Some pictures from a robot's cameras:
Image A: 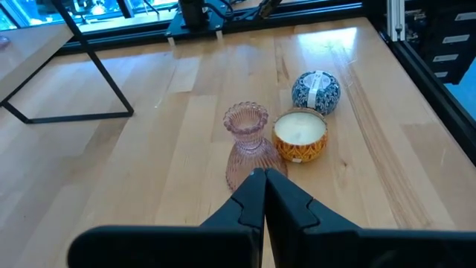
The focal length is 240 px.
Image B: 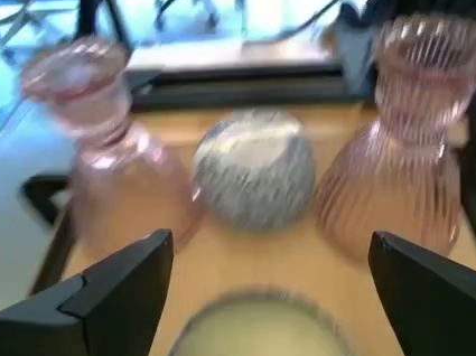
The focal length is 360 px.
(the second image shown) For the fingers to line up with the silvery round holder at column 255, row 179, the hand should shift 2 millimeters left.
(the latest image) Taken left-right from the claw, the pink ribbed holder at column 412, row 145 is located 56 millimeters right.
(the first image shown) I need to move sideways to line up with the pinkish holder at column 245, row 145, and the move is 5 millimeters left.
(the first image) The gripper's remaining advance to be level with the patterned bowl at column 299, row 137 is 147 millimeters.
